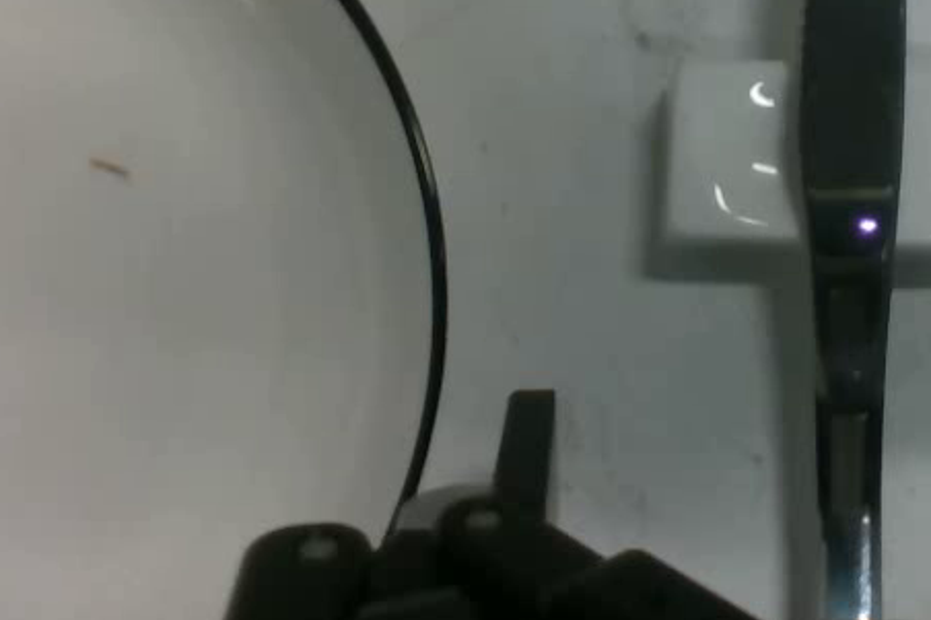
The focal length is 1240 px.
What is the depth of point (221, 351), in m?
0.217
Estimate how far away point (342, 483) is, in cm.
21.2
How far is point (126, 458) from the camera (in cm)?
21.6
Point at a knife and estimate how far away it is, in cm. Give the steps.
Position in the image: (855, 122)
Opposite edges: (800, 165), (901, 168)
Span in the image = √((901 − 800)² + (168 − 165)²) = 101 px
Actual span ≈ 1.6 cm
Distance = focal length × actual span / span in the image = 1240 × 1.6 / 101 = 19.6 cm
